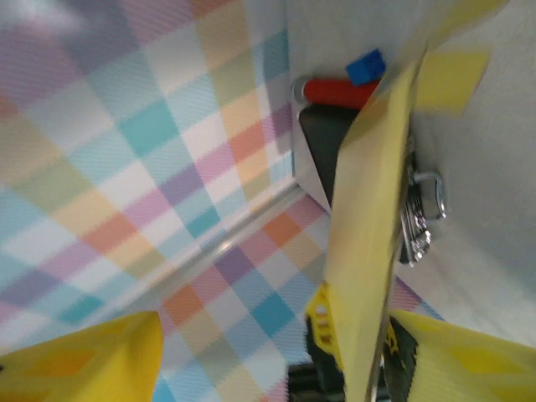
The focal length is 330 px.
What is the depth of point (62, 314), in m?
0.745
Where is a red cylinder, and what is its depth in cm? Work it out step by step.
Location: (335, 91)
Opposite edges: (339, 105), (340, 79)
Span in pixels = √((340 − 339)² + (105 − 79)²) = 26 px
Real span ≈ 4.1 cm
Distance from the camera = focal length × real span / span in pixels = 330 × 4.1 / 26 = 52.0 cm
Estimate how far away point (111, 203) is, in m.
0.614
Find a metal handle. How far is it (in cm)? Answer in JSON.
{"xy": [423, 210], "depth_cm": 56.4}
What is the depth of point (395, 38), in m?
0.418
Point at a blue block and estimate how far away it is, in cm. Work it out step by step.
Location: (366, 66)
Opposite edges: (361, 58), (373, 81)
Span in pixels = √((373 − 361)² + (81 − 58)²) = 26 px
Real span ≈ 3.5 cm
Distance from the camera = focal length × real span / span in pixels = 330 × 3.5 / 26 = 44.4 cm
